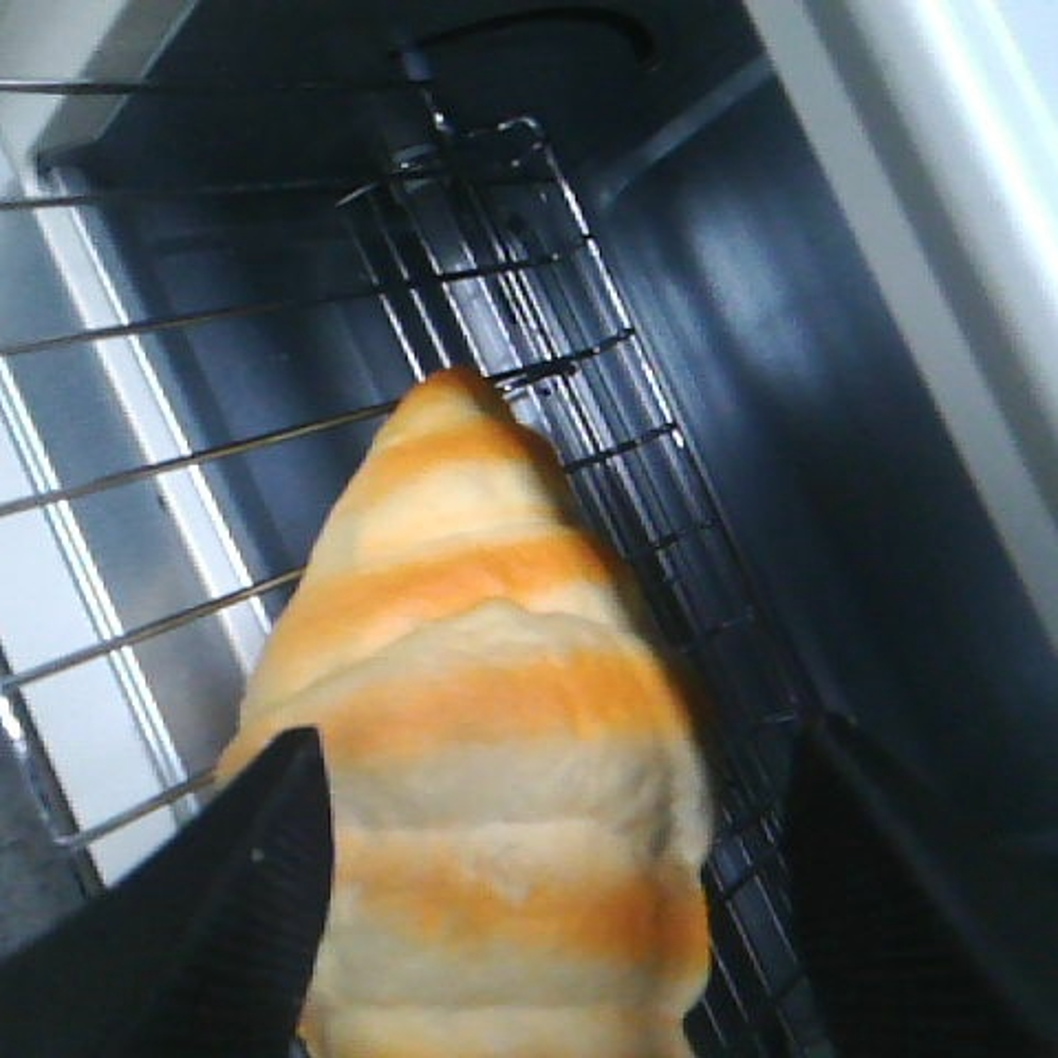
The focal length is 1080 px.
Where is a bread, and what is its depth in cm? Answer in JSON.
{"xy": [479, 671], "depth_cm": 14.5}
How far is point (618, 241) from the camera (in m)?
0.336
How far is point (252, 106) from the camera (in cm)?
21.7
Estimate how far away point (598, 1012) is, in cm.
14.4
